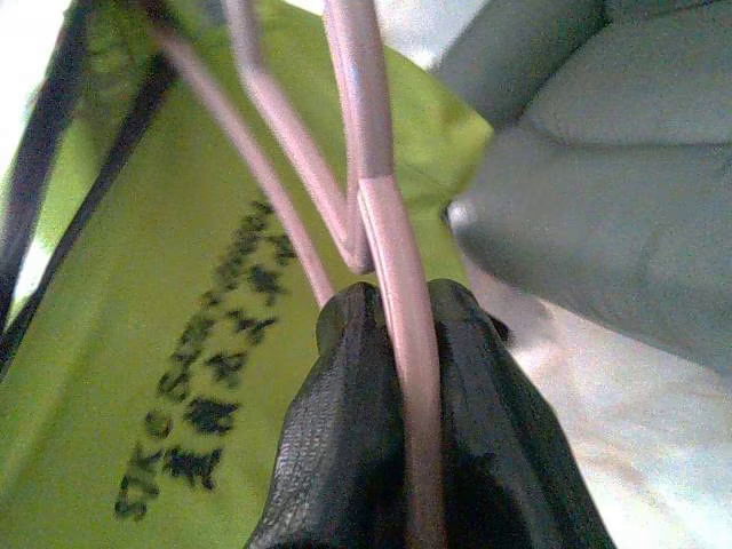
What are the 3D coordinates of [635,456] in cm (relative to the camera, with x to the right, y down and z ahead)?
(44.9, 31.2, 76.3)

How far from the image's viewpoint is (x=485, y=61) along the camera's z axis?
0.81 meters

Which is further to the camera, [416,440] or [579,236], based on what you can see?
[579,236]

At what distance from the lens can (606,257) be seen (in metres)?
0.52

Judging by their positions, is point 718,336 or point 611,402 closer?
point 718,336

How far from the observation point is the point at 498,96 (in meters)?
0.81

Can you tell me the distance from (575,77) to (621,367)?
530 millimetres

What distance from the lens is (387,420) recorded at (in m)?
0.06

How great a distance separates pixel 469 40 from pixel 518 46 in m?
0.09

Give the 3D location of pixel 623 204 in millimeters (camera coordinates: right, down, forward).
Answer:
(303, -78, 538)

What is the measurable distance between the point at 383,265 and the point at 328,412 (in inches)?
0.92

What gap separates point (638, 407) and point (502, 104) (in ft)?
1.92

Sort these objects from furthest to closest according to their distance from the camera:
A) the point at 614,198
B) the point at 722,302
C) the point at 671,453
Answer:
the point at 671,453
the point at 614,198
the point at 722,302

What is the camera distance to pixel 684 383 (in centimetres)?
77.3

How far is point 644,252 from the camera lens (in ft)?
1.58

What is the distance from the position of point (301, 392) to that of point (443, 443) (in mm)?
21

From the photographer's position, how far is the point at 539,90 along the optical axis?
0.82m

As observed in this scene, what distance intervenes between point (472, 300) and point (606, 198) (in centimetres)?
56.7

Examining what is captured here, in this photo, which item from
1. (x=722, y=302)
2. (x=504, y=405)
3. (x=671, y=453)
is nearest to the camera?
(x=504, y=405)

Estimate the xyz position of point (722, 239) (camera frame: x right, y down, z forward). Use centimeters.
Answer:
(33.4, -2.9, 42.9)

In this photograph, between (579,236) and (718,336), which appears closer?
(718,336)

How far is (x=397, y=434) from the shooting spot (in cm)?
6.1

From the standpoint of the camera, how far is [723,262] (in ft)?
1.37
